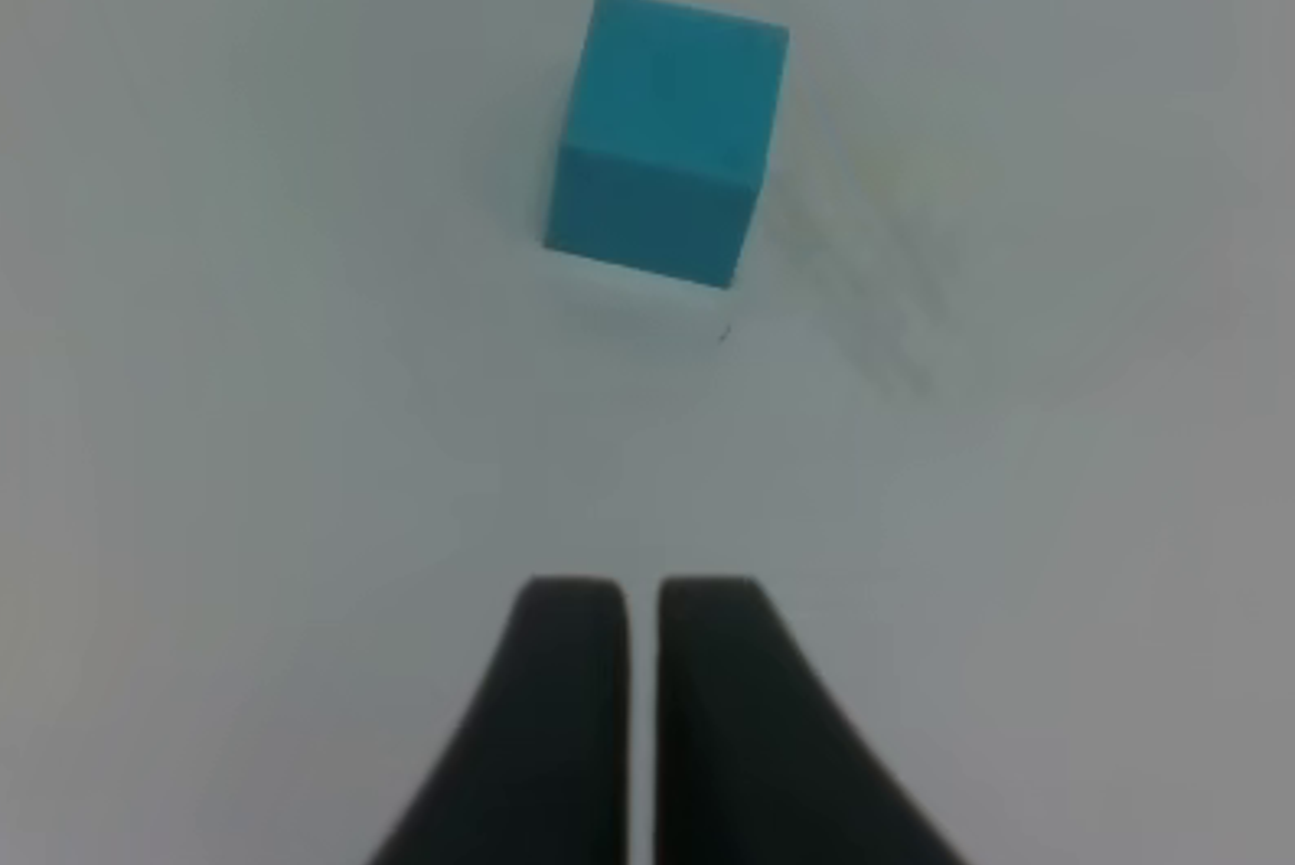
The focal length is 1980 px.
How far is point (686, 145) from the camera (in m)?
0.386
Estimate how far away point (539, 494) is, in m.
0.381
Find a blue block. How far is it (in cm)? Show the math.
Location: (670, 119)
Endpoints: (639, 266), (694, 11)
Size in pixels = sqrt((694 - 639)^2 + (266 - 11)^2) = 261 px
Real size: about 5.3 cm
Distance = focal length * real size / size in pixels = 1980 * 5.3 / 261 = 40.2 cm
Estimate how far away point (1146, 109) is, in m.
0.450
